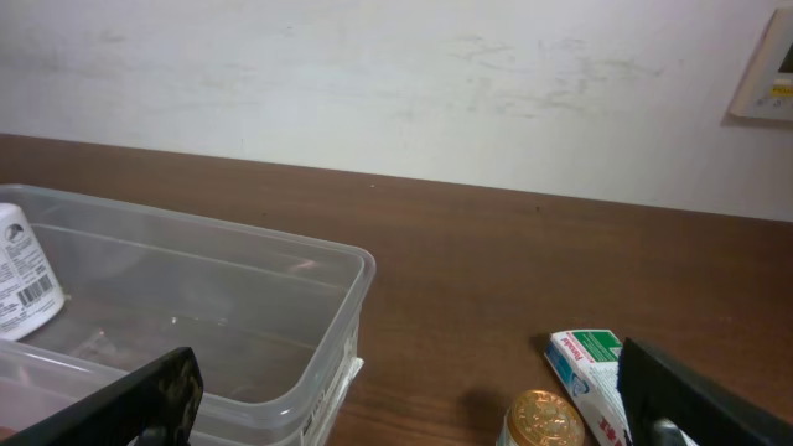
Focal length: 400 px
Sweeping sideways from the photo's centre, which direction gets you to the edge without ever passing the container at (240, 291), left or right?
a. left
b. right
Answer: b. right
Would a leftward sideways sweep of the gripper, in the camera's view, be the direction that could clip the gold-capped jar?
a. no
b. yes
Answer: a. no
Would the gold-capped jar be in the half of this photo touching the neighbouring image if the neighbour went on the right?
a. no
b. yes
Answer: b. yes
